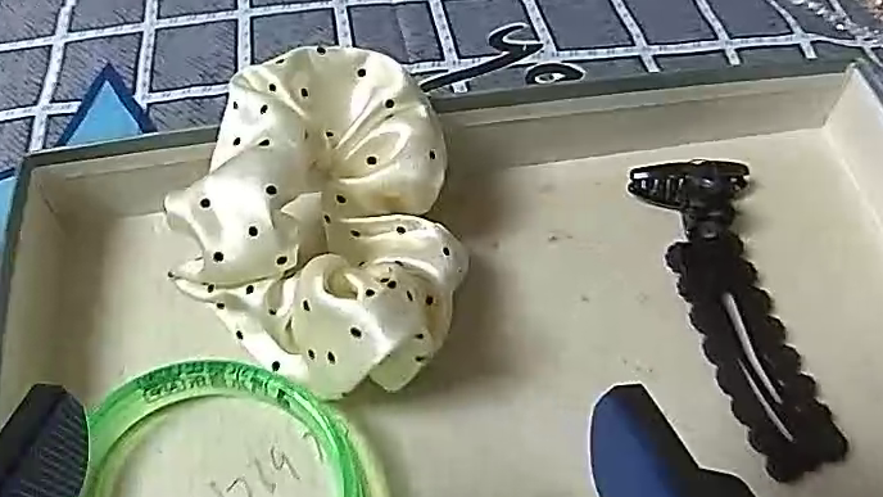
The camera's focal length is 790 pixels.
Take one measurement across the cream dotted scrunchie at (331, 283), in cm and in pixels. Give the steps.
Real size ~ 8.7 cm
Opposite edges: (254, 359), (411, 79)
Size in the image = sqrt((411 - 254)**2 + (359 - 79)**2) = 321 px
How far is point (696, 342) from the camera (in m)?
0.210
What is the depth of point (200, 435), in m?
0.201
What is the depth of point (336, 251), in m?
0.197
